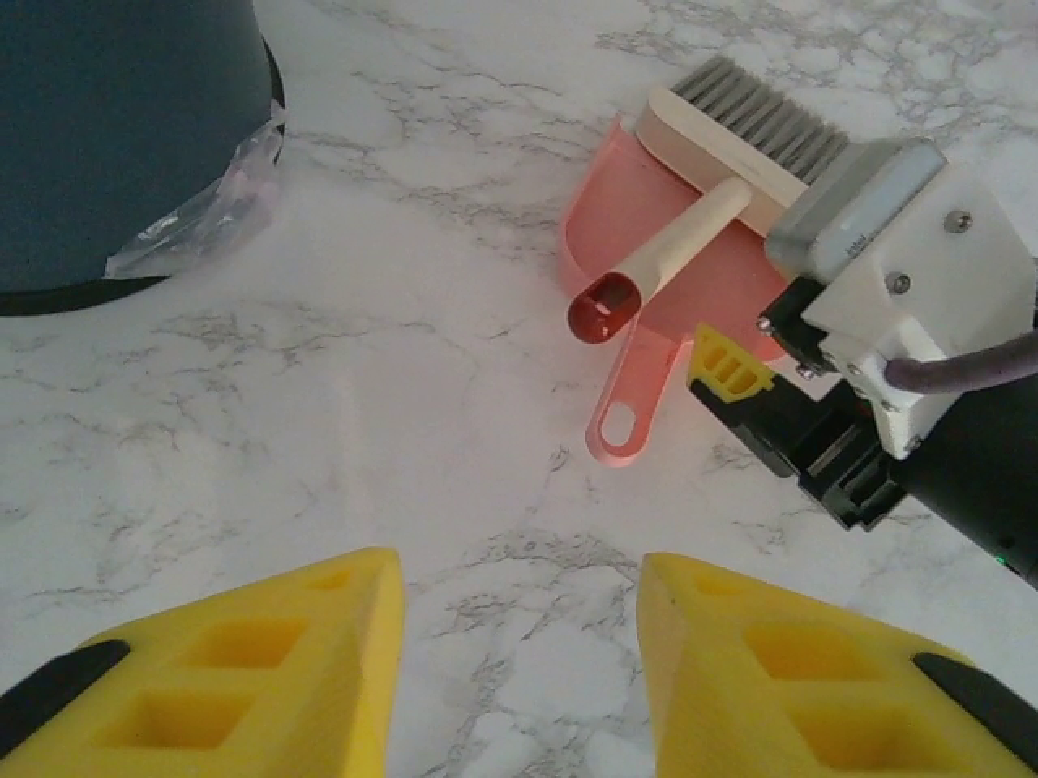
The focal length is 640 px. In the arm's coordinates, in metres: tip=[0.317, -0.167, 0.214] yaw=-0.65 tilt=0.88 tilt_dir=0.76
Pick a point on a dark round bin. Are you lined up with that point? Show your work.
Dark round bin: pixel (114, 130)
Where the gripper would land if it went straight down: (437, 603)
Gap right in the image ≈ -0.132 m
Gap up in the image ≈ 0.159 m
Image right, in the arm's axes = (cos(yaw), sin(yaw)) = (cos(-0.65), sin(-0.65)) = (0.796, -0.605)
Image up, in the arm's axes = (-sin(yaw), cos(yaw)) = (0.605, 0.796)
Move = gap right * image right + gap up * image up = -0.132 * (0.796, -0.605) + 0.159 * (0.605, 0.796) = (-0.009, 0.206) m
Goal = tip + move = (0.317, -0.167) + (-0.009, 0.206) = (0.308, 0.039) m
Length of the move = sqrt((-0.009)^2 + 0.206^2) = 0.206 m
Lined up (within 0.02 m)? 0.206 >= 0.02, so no
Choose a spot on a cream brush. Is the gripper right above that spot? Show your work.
Cream brush: pixel (681, 243)
Where the gripper would land if it went straight down: (437, 603)
Gap right in the image ≈ 0.107 m
Gap up in the image ≈ 0.168 m
Image right, in the arm's axes = (cos(yaw), sin(yaw)) = (cos(-0.65), sin(-0.65)) = (0.796, -0.605)
Image up, in the arm's axes = (-sin(yaw), cos(yaw)) = (0.605, 0.796)
Move = gap right * image right + gap up * image up = 0.107 * (0.796, -0.605) + 0.168 * (0.605, 0.796) = (0.187, 0.069) m
Goal = tip + move = (0.317, -0.167) + (0.187, 0.069) = (0.504, -0.098) m
Length of the move = sqrt(0.187^2 + 0.069^2) = 0.199 m
Lined up (within 0.02 m)? 0.199 >= 0.02, so no
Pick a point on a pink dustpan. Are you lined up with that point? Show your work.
Pink dustpan: pixel (605, 214)
Where the gripper would land if it went straight down: (437, 603)
Gap right in the image ≈ 0.084 m
Gap up in the image ≈ 0.211 m
Image right, in the arm's axes = (cos(yaw), sin(yaw)) = (cos(-0.65), sin(-0.65)) = (0.796, -0.605)
Image up, in the arm's axes = (-sin(yaw), cos(yaw)) = (0.605, 0.796)
Move = gap right * image right + gap up * image up = 0.084 * (0.796, -0.605) + 0.211 * (0.605, 0.796) = (0.195, 0.117) m
Goal = tip + move = (0.317, -0.167) + (0.195, 0.117) = (0.512, -0.050) m
Length of the move = sqrt(0.195^2 + 0.117^2) = 0.227 m
Lined up (within 0.02 m)? 0.227 >= 0.02, so no
